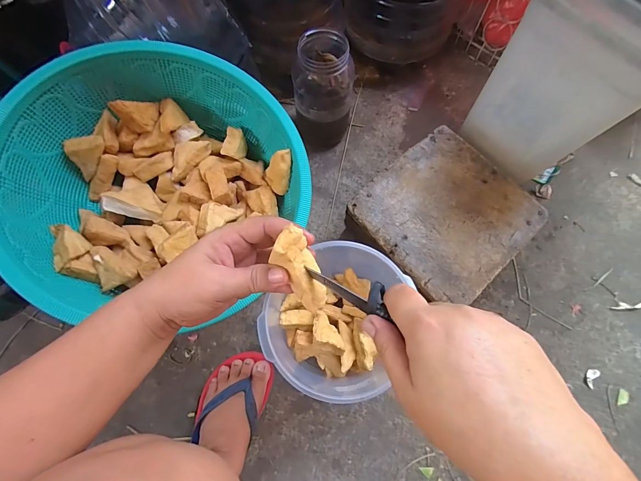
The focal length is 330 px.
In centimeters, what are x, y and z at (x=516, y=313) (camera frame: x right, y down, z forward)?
(36.6, 13.6, 60.6)

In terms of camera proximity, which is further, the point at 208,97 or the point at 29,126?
the point at 208,97

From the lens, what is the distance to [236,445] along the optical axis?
468mm

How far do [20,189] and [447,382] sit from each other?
1.659ft

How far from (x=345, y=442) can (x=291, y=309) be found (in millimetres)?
239

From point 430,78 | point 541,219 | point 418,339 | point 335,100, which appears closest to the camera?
point 418,339

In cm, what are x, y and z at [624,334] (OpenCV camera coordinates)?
(55.5, 17.2, 59.4)

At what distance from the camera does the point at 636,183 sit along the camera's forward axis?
688mm

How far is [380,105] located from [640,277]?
630 millimetres

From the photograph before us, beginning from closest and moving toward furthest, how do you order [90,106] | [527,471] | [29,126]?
[527,471] < [29,126] < [90,106]

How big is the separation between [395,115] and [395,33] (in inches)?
6.32

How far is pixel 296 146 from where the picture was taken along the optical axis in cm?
44.5

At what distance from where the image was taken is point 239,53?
1.816 feet

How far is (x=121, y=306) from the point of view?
9.61 inches

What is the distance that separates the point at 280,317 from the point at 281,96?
513 mm

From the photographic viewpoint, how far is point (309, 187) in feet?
1.44

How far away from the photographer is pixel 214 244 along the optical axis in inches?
9.98

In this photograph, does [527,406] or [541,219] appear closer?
[527,406]

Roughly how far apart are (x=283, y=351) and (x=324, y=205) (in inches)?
11.75

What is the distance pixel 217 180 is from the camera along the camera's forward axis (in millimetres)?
462

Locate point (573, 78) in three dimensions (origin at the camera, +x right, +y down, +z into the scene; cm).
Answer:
(34.0, -21.7, 43.6)

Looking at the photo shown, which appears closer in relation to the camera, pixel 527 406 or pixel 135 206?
pixel 527 406

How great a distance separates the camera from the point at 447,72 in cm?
79.2
